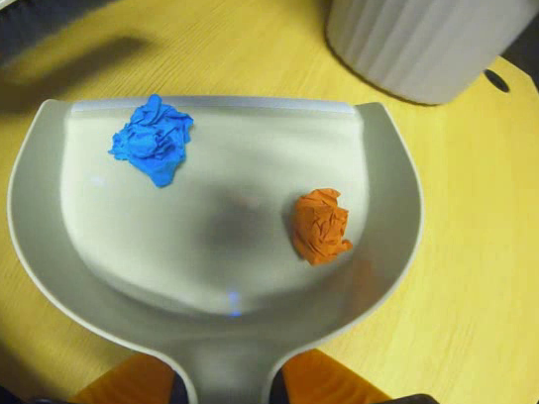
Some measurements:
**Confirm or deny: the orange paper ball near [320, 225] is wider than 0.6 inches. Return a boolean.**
true

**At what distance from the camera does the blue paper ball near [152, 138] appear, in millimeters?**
The blue paper ball near [152, 138] sits about 160 millimeters away.

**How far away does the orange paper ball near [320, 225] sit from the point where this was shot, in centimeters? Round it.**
Roughly 15 centimeters from the viewpoint.

